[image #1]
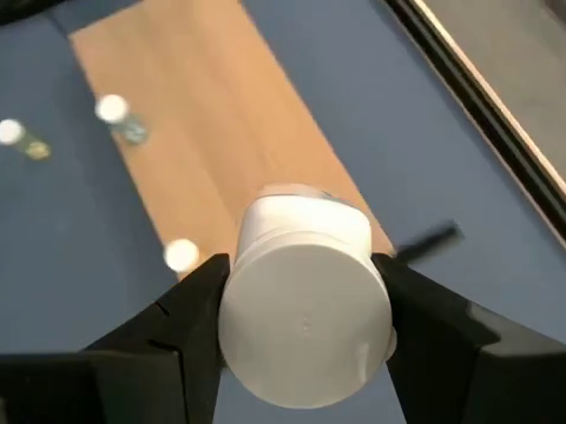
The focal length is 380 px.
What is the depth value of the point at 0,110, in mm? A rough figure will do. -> 473 mm
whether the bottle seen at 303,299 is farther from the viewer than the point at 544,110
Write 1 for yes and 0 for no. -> 0
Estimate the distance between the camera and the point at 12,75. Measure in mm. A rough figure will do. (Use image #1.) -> 485 mm
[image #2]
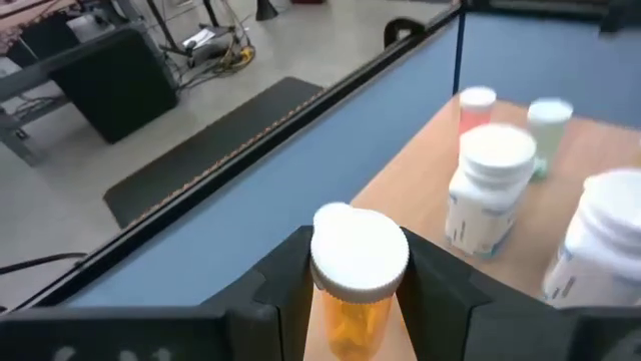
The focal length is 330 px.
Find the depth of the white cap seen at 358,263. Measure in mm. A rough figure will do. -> 82 mm
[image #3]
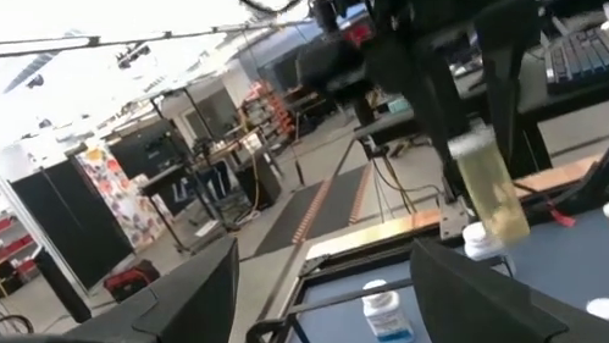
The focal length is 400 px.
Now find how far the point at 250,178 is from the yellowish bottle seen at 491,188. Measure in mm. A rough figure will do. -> 4203 mm
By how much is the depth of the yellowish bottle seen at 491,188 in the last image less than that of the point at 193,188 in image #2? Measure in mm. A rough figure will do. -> 176 mm
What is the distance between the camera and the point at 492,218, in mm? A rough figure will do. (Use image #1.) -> 425 mm
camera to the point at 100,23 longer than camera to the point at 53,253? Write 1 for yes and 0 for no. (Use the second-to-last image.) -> 1
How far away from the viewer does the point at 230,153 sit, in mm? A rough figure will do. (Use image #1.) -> 404 mm
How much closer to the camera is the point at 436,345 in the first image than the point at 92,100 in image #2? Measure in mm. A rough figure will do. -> 2023 mm
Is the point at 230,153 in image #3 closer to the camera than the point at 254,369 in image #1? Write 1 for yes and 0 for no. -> 0
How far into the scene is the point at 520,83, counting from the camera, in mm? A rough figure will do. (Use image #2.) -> 432 mm
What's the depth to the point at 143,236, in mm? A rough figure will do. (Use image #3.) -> 4485 mm
